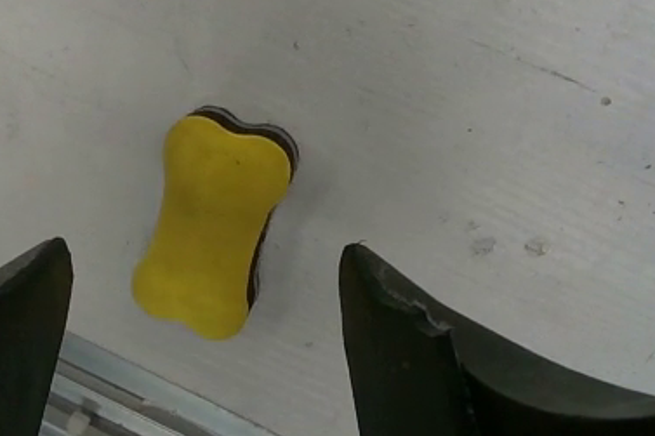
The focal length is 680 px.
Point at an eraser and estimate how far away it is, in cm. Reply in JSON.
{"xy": [214, 221], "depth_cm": 21.5}
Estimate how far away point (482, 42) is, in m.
0.197
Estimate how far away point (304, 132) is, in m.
0.218
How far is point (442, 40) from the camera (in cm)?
20.0
